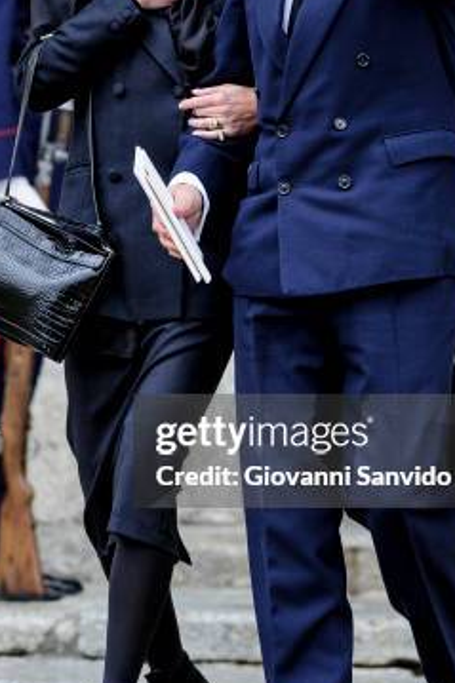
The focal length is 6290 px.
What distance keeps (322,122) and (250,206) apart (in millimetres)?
296

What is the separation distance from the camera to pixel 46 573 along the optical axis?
16803 mm

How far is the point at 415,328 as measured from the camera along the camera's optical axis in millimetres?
10505

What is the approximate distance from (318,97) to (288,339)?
42 centimetres

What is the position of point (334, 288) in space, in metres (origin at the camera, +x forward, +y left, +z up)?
(10.48, -0.18, 0.09)

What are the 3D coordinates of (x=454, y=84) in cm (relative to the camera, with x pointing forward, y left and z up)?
(1080, -39, 44)

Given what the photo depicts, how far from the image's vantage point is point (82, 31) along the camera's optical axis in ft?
37.1

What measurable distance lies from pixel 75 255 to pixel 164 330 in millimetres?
207

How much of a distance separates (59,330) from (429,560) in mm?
925

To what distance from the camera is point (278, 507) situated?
34.8ft

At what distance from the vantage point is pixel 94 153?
449 inches

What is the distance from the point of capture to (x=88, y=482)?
445 inches

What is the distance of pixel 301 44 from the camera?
34.8 ft

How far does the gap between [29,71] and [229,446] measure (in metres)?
1.27

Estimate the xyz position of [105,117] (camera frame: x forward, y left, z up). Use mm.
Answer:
(11418, 221, 408)

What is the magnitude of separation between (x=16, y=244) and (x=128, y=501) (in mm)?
541

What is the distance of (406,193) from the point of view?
10.5 meters

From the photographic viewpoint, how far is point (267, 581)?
10.6m
